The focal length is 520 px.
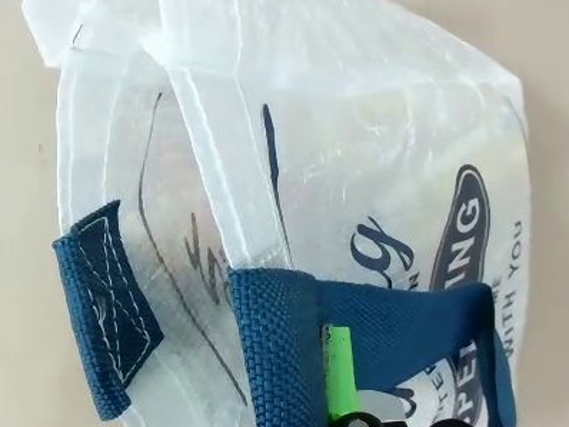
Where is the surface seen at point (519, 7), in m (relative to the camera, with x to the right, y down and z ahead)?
(0.145, -0.129, 0.282)

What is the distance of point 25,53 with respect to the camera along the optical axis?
0.396 meters

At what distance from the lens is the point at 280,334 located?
94 mm

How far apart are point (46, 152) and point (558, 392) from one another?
44.1 cm

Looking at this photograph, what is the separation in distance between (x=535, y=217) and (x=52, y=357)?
431 millimetres

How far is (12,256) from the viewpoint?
1.455 feet

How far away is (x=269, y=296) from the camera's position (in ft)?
0.314

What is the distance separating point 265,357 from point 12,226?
16.69 inches

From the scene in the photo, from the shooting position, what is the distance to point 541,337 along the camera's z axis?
1.026 feet

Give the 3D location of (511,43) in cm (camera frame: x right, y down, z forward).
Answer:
(13.9, -10.6, 28.8)

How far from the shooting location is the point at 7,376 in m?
0.480

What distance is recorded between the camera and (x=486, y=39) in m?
0.292

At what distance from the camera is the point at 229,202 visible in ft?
0.334

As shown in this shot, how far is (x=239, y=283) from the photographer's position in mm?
96

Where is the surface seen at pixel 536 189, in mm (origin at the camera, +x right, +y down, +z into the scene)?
(158, -17, 300)

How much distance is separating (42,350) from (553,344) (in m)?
0.444

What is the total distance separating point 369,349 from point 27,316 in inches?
16.35
